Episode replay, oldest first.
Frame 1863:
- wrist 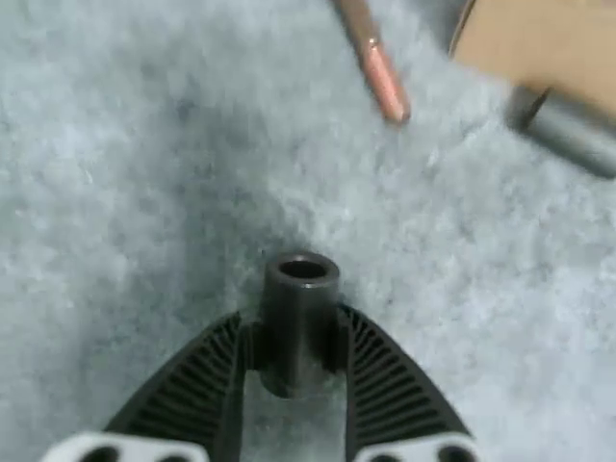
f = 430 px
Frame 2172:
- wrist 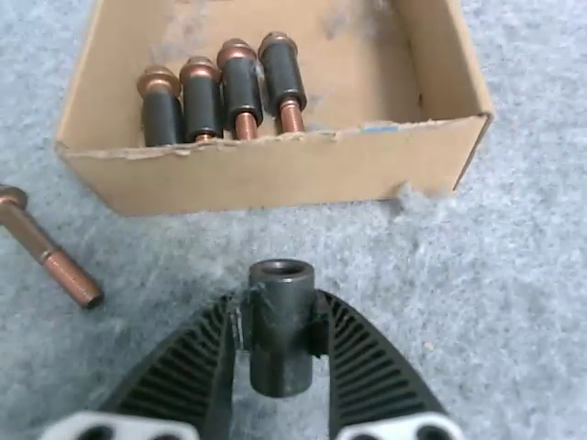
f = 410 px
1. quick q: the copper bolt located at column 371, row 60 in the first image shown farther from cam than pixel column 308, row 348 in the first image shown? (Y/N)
Y
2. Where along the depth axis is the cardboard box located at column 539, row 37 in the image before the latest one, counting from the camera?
It's about 13.3 centimetres away.
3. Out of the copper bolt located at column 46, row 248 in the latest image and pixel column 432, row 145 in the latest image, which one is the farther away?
The copper bolt located at column 46, row 248 in the latest image, by depth.
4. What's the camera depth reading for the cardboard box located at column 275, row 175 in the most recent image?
15.6 centimetres.
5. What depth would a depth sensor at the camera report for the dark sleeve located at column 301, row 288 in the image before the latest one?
That's 10.3 centimetres.
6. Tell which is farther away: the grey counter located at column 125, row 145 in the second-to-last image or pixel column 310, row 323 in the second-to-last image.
Farther: the grey counter located at column 125, row 145 in the second-to-last image
